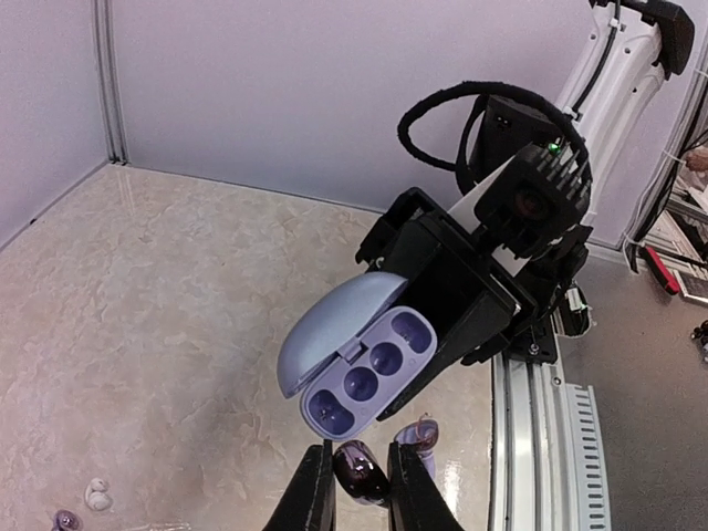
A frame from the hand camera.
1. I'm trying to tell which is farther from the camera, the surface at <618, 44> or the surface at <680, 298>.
surface at <680, 298>
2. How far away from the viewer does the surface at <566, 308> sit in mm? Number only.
478
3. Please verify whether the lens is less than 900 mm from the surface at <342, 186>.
Yep.
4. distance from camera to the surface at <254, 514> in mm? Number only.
258
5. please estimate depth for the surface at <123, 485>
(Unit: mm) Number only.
251
